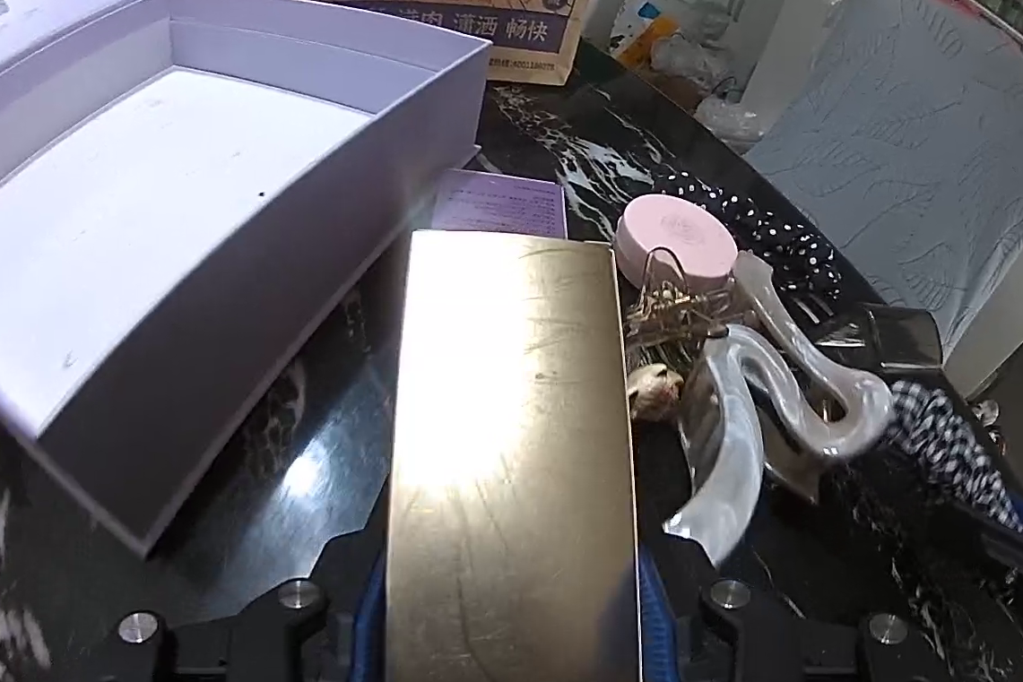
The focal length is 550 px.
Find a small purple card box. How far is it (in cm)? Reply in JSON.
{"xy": [502, 202], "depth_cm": 20.7}
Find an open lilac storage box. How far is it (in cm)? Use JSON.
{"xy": [134, 242], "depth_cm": 17.8}
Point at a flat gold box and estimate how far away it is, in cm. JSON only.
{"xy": [510, 483], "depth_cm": 9.1}
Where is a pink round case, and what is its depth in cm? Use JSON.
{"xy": [676, 237], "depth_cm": 20.6}
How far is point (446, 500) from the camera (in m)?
0.089
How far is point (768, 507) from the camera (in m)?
0.161
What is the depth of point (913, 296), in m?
0.596
